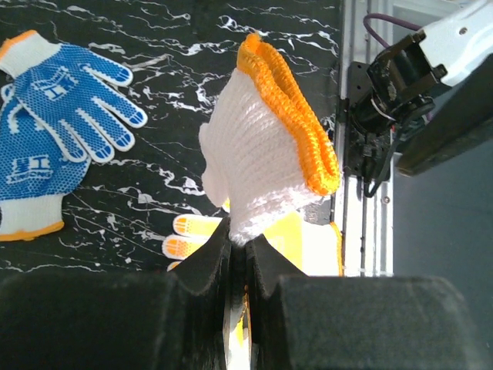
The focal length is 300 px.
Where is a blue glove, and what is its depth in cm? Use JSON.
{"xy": [60, 89], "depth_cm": 41.4}
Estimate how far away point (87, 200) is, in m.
0.385
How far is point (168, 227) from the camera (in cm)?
39.1
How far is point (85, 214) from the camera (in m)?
0.380
